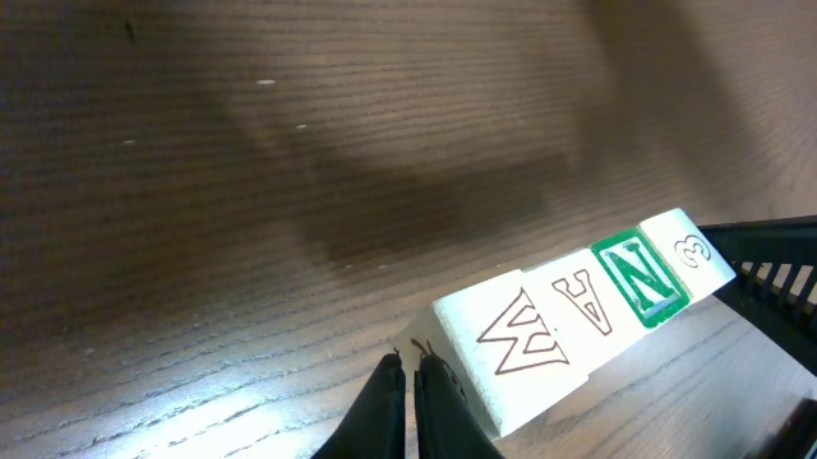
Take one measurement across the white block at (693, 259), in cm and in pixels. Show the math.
True size ~ 2.9 cm
Edge pixels: (662, 214), (715, 290)
Size in the image = sqrt((715 - 662)**2 + (290 - 214)**2) = 93 px
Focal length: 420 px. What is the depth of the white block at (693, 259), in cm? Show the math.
Depth = focal length * true size / size in the image = 420 * 2.9 / 93 = 13.1 cm
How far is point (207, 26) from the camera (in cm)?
12.6
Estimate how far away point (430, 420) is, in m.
0.065
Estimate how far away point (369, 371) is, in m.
0.156
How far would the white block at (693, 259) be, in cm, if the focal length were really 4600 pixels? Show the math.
Depth = focal length * true size / size in the image = 4600 * 2.9 / 93 = 143.4 cm
